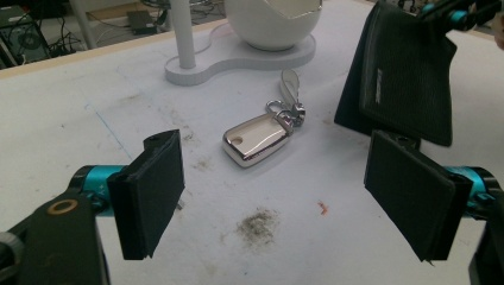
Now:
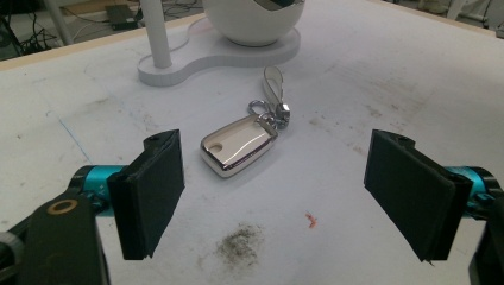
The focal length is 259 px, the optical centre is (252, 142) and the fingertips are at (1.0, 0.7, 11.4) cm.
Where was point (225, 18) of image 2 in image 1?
[245, 24]
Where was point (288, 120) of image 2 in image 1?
[303, 119]
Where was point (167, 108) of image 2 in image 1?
[191, 105]
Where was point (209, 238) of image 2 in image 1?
[230, 218]
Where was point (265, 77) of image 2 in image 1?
[283, 80]
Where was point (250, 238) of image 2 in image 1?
[267, 220]
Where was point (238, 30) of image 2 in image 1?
[257, 35]
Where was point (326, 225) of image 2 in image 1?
[336, 212]
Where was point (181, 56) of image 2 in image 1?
[204, 58]
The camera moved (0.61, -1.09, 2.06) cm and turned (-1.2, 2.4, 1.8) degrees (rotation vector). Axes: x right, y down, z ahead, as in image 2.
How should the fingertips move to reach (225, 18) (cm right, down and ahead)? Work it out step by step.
In image 1: (245, 24)
Lens distortion: small
Corrected for the turn = (245, 24) rotated by (1.2, -2.4, -1.8) degrees = (230, 18)
Shift in x = 230 - 225 = 5 px, too small to triangulate
Estimated depth ≈ 31.6 cm
Right of the camera ≈ -3.3 cm
Down from the camera ≈ -15.3 cm
From the fingertips = (right, down, depth) - fingertips = (-3.3, -15.3, 31.6) - (1.0, 0.7, 11.4) = (-4.3, -16.0, 20.2) cm
Between the fingers? no
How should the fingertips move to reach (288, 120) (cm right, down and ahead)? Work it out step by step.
In image 1: (303, 119)
Lens distortion: small
Corrected for the turn = (303, 119) rotated by (1.2, -2.4, -1.8) degrees = (291, 112)
Shift in y = 112 - 120 = -8 px, too small to triangulate
Estimated depth ≈ 25.6 cm
Right of the camera = (x - centre x) * depth / focal length = (288 - 252) * 25.6 / 259 = 3.6 cm
Down from the camera = (y - centre y) * depth / focal length = (120 - 142) * 25.6 / 259 = -2.2 cm
From the fingertips = (right, down, depth) - fingertips = (3.6, -2.2, 25.6) - (1.0, 0.7, 11.4) = (2.6, -2.9, 14.2) cm
Between the fingers? no
